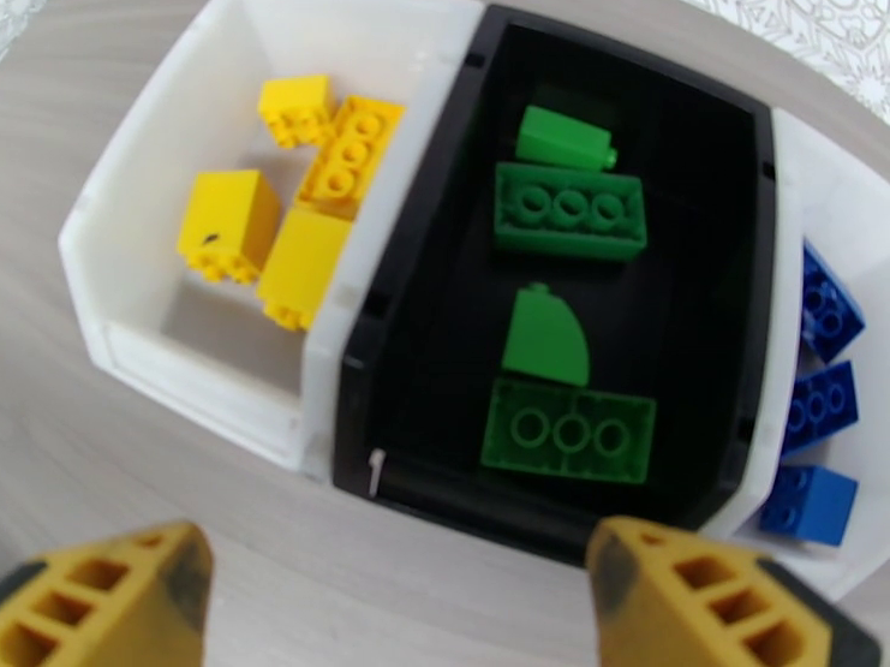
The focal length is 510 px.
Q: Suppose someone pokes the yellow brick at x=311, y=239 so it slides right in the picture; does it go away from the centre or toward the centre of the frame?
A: Toward the centre
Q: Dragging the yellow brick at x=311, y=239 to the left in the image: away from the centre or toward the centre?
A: Away from the centre
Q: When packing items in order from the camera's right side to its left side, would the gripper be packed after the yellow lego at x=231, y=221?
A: No
